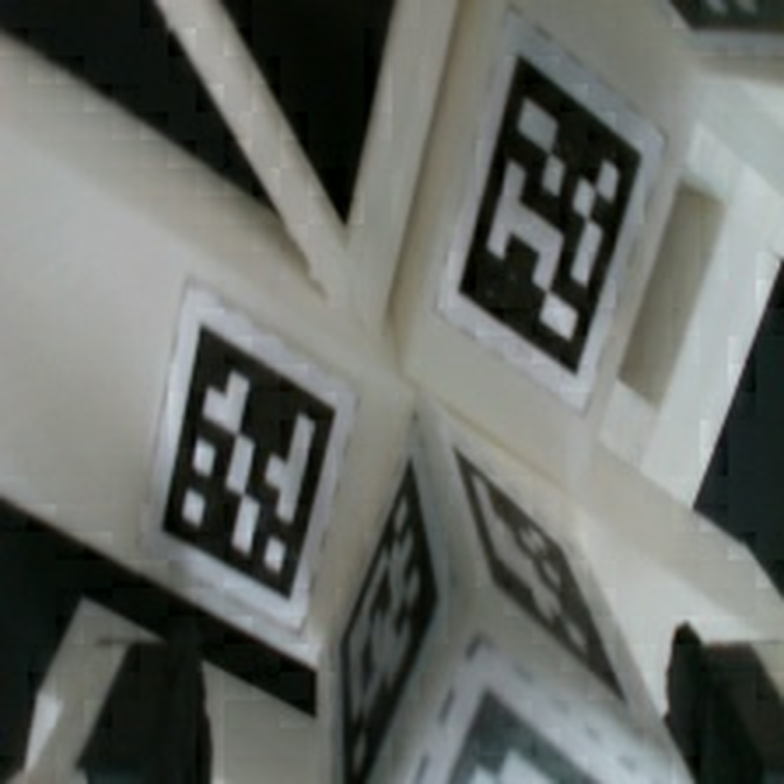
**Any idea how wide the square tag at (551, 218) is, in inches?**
To grasp the square tag at (551, 218), the gripper must open about 1.0 in.

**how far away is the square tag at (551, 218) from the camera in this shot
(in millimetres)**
From the viewpoint of this photo, the square tag at (551, 218) is 78 mm away.

